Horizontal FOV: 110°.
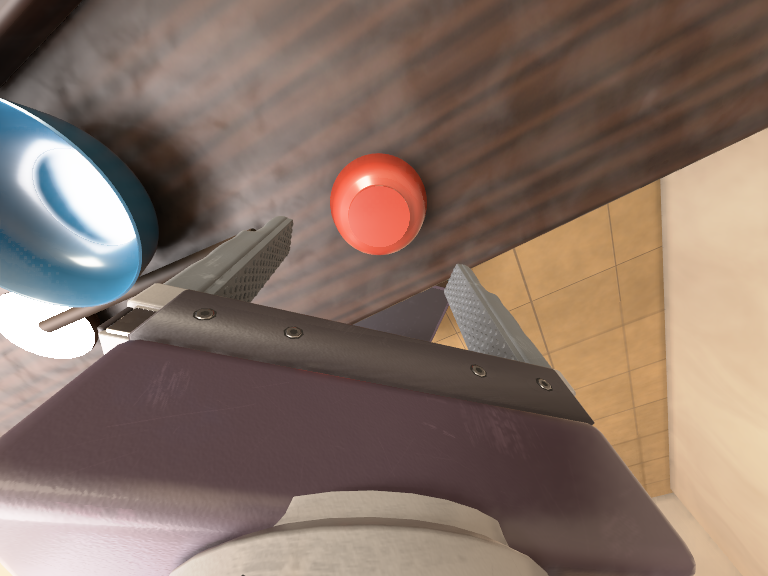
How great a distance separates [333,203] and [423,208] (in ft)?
0.262

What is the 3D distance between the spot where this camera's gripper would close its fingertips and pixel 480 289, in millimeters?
72

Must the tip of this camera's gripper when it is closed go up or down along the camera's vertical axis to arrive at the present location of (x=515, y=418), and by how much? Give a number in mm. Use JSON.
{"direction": "down", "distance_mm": 50}

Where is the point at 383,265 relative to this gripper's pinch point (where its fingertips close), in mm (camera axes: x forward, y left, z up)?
(111, -6, 4)

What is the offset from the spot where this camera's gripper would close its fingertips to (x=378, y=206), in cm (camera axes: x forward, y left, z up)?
(4.0, -0.2, 4.7)

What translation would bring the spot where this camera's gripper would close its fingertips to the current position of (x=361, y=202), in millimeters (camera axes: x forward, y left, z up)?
(38, 12, 50)

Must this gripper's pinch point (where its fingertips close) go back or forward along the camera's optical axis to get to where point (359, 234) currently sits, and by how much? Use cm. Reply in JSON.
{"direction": "forward", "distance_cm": 5.1}

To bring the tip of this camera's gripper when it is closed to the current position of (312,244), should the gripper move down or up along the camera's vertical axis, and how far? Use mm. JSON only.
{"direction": "up", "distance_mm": 25}

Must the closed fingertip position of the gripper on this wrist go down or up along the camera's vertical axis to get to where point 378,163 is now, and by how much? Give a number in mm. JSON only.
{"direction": "up", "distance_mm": 83}

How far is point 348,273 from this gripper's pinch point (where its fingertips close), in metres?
0.120

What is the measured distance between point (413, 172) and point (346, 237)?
0.273ft

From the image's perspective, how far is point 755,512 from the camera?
148.1 cm

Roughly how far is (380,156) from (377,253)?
8.4 centimetres

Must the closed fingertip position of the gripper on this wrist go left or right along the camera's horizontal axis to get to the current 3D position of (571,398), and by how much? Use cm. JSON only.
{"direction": "right", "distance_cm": 5.9}

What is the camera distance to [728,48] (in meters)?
0.212

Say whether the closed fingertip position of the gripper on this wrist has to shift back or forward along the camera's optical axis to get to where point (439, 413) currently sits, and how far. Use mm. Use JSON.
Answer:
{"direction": "back", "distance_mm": 127}

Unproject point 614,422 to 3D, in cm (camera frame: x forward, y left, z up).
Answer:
(188.6, -160.4, -93.6)

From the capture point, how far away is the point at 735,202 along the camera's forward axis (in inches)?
34.44

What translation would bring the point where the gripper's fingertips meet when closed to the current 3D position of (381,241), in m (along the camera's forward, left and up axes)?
(0.055, -0.005, 0.021)

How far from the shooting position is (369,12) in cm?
19.6
